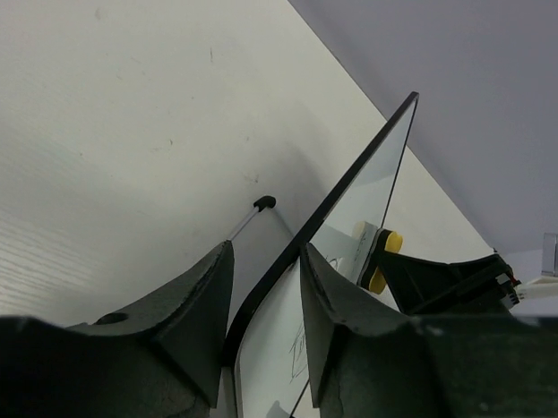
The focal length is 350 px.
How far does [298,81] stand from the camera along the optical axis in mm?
451

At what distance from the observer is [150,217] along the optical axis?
26.7cm

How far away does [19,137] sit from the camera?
0.709ft

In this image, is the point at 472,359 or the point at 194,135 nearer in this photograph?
the point at 472,359

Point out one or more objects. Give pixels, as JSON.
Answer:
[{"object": "board", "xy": [370, 199]}]

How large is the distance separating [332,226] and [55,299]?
0.563 ft

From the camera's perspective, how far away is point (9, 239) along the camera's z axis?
0.201 metres

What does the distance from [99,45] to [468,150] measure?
0.651 meters

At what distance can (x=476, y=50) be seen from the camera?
0.514m

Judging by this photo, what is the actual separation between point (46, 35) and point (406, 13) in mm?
454

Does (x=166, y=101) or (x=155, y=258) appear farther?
(x=166, y=101)

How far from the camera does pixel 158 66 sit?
0.995 feet

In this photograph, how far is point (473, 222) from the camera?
2.780 feet

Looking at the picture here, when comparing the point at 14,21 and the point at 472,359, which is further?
the point at 14,21

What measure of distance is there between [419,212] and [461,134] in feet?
0.558

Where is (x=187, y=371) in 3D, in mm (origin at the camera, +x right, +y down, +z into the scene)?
(-22, 39, 83)

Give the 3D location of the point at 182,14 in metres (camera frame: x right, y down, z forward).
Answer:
(-0.093, -0.186, 0.336)

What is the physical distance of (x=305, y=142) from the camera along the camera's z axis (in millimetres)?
432
